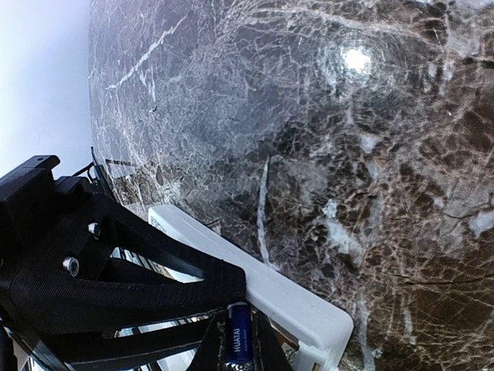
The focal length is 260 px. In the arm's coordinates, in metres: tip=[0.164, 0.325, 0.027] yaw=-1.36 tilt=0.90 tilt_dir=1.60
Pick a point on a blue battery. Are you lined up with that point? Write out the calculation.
Blue battery: at (241, 355)
Where the gripper would land if lowered vertically: (282, 295)
Offset right in the picture ≈ 0.014 m, ignoring height (the point only appears left of the landing spot because of the viewpoint)
Offset up in the picture ≈ 0.001 m
Picture right, in the arm's axes = (cos(yaw), sin(yaw)) = (cos(-1.36), sin(-1.36)) = (0.209, -0.978)
Picture up, in the arm's axes = (-sin(yaw), cos(yaw)) = (0.978, 0.209)
Move = offset right · picture right + offset up · picture up = 0.014 · (0.209, -0.978) + 0.001 · (0.978, 0.209) = (0.004, -0.013) m
New position = tip + move = (0.164, 0.325) + (0.004, -0.013) = (0.168, 0.312) m
Length of the move = √(0.004² + (-0.013)²) = 0.014 m
Lined up (within 0.02 m)? 0.014 < 0.02, so yes
